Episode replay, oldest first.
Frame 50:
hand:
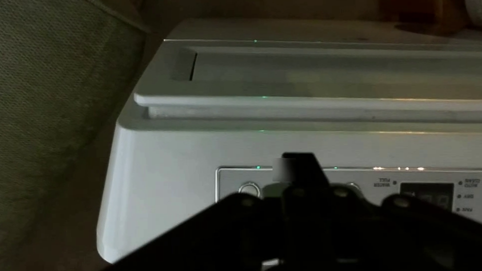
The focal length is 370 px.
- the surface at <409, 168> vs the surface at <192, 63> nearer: The surface at <409, 168>
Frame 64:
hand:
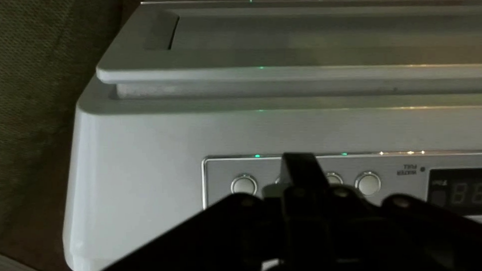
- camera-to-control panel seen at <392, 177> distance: 0.214 meters
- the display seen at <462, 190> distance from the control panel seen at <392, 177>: 0.043 meters
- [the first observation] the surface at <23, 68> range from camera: 0.353 meters
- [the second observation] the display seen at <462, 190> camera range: 0.219 meters
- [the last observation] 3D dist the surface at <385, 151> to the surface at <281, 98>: 0.066 meters
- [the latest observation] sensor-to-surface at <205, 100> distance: 0.207 meters
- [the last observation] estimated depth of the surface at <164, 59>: 0.220 meters
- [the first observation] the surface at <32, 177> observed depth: 0.416 meters
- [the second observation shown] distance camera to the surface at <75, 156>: 0.210 meters
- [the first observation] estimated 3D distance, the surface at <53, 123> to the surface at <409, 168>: 0.348 meters
